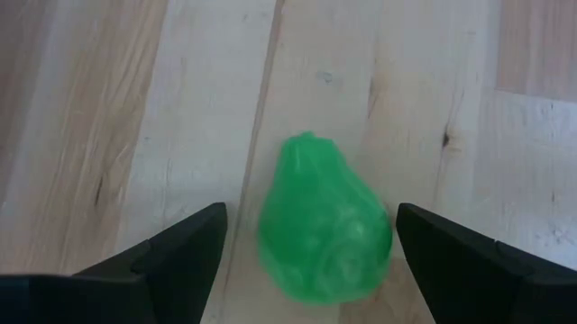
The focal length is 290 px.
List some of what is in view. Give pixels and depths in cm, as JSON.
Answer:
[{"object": "green pear", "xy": [325, 223], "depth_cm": 9.3}]

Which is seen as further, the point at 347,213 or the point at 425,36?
the point at 425,36

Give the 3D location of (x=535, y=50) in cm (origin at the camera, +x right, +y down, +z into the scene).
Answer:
(10.3, -4.8, 12.2)

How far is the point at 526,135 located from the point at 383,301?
88mm

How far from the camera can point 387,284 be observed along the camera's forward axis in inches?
4.30

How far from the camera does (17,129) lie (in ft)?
0.360

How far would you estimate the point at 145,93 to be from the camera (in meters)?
0.113

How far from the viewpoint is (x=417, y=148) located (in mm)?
115

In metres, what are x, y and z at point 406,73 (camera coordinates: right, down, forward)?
(0.047, -0.037, 0.118)

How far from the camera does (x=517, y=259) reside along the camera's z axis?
0.211 feet

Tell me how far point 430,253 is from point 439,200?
0.114ft

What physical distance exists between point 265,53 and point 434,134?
7.5 cm

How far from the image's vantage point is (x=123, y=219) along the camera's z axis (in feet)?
0.354

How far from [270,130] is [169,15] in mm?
62

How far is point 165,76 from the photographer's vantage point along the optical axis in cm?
11.4

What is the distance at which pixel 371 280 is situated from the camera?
9.7 centimetres
